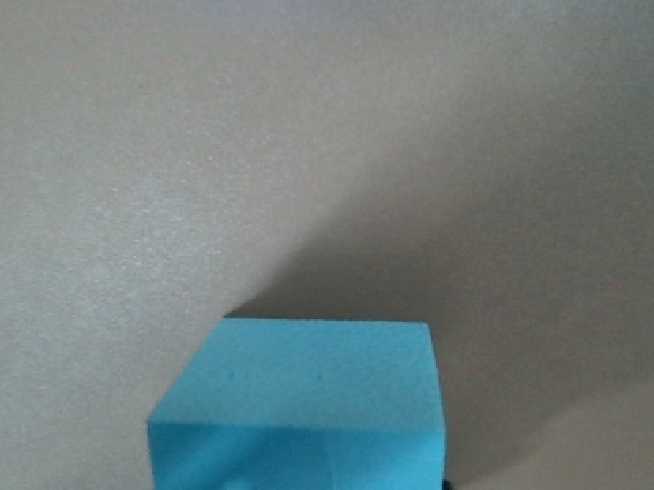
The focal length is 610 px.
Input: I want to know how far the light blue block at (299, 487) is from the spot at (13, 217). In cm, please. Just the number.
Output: 11
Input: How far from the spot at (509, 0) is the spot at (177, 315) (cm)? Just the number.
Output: 12
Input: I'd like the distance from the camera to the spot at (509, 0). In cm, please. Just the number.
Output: 15
